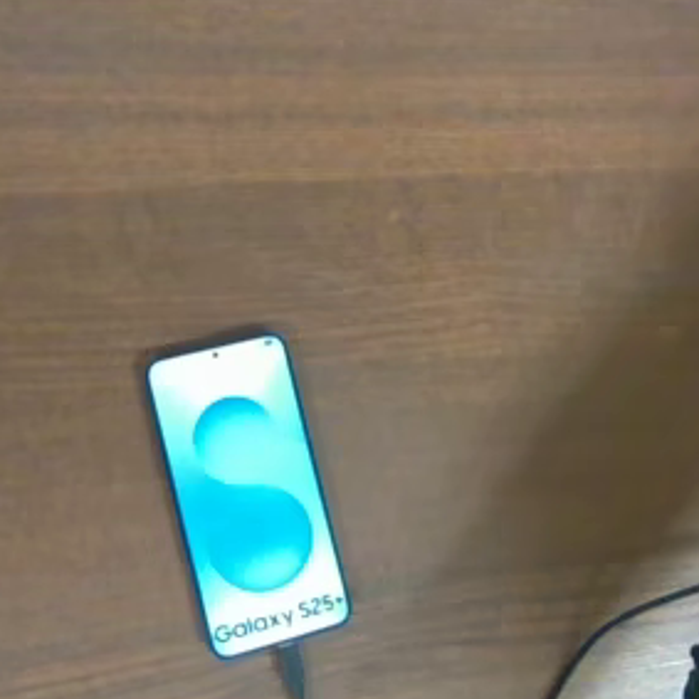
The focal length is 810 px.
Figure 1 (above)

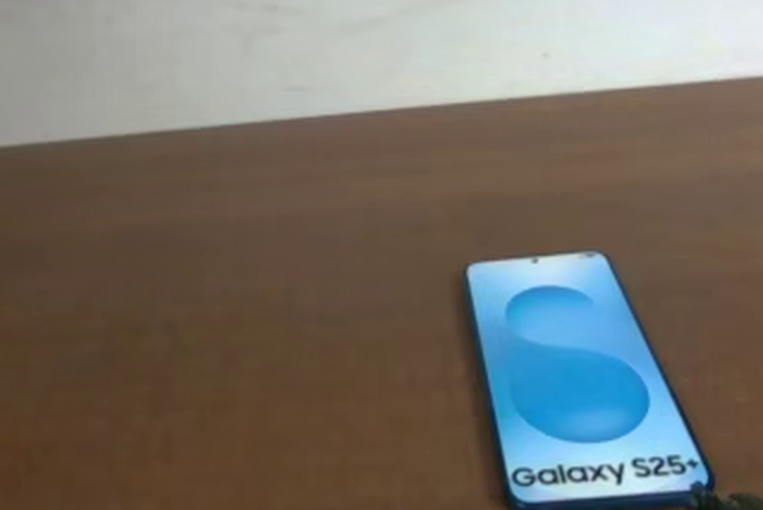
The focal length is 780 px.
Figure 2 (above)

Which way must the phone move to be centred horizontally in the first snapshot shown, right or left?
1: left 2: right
2: right
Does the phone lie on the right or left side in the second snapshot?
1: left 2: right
2: right
